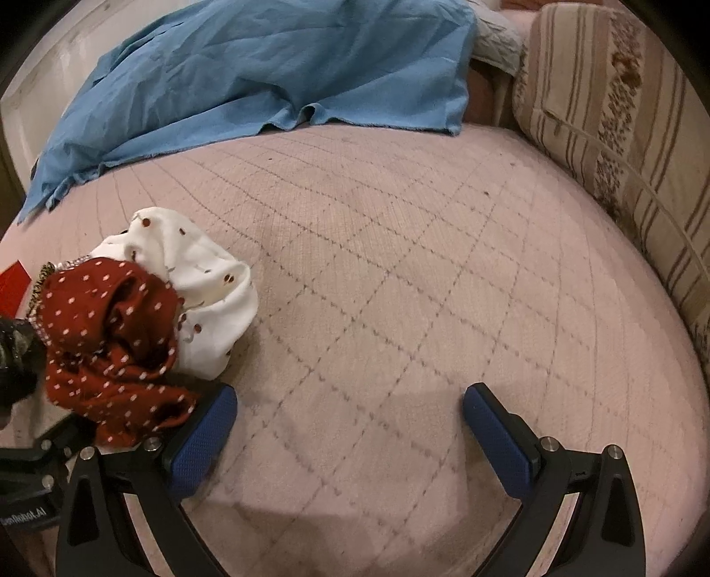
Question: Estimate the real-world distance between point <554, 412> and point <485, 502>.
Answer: Approx. 5.5 cm.

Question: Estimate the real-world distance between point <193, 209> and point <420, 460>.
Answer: Approx. 23.9 cm.

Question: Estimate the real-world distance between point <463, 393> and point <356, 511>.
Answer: Approx. 6.6 cm.

